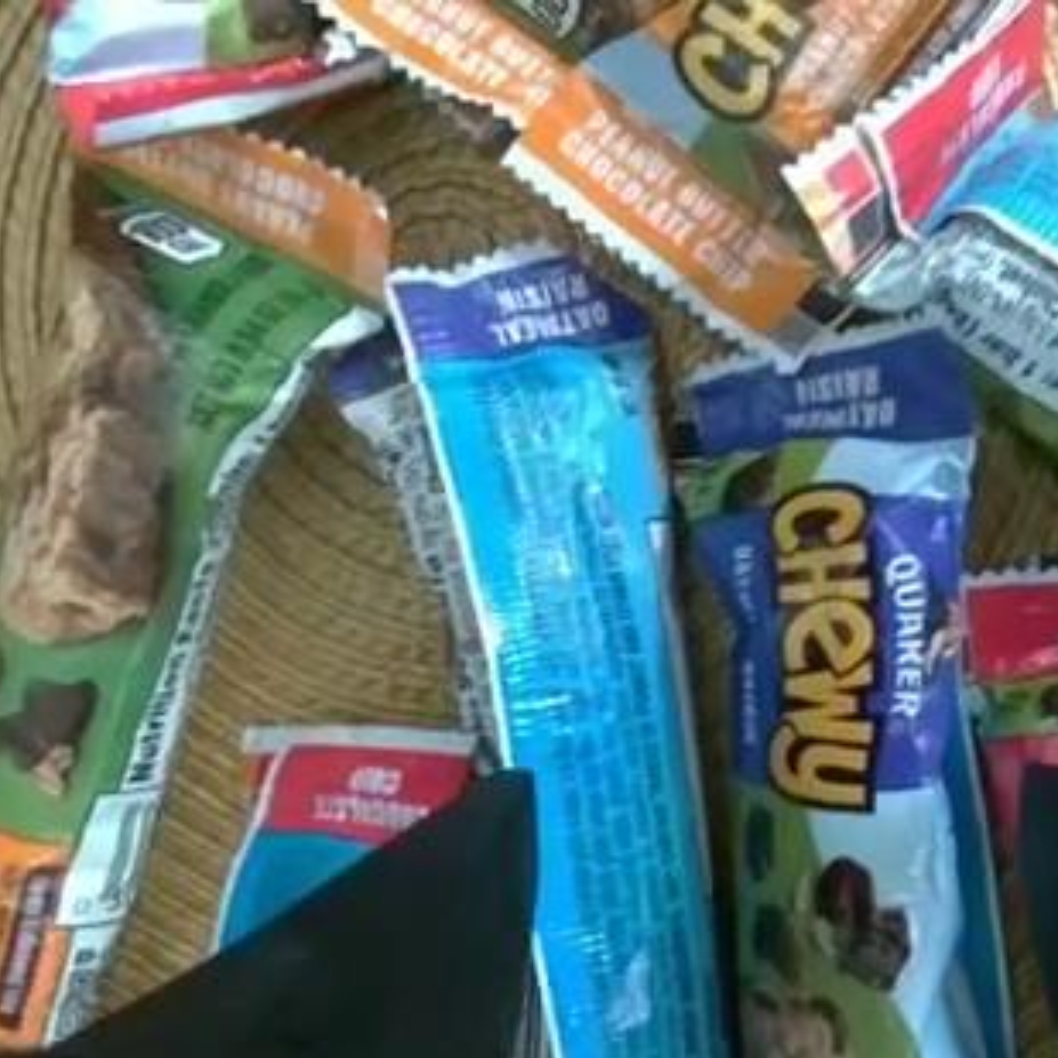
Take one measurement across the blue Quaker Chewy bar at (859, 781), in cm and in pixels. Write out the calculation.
True size ≈ 2.8 cm
Edges: (730, 790), (969, 775)
Apparent size = √((969 − 730)² + (790 − 775)²) = 239 px
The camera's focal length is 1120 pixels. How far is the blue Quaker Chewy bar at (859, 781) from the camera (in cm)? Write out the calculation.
Distance from the camera = focal length × true size / apparent size = 1120 × 2.8 / 239 = 13.1 cm
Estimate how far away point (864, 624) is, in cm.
12.4
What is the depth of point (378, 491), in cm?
15.3
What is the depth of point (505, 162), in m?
0.13
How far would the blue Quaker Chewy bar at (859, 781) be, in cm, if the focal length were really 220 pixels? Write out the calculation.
Distance from the camera = focal length × true size / apparent size = 220 × 2.8 / 239 = 2.6 cm
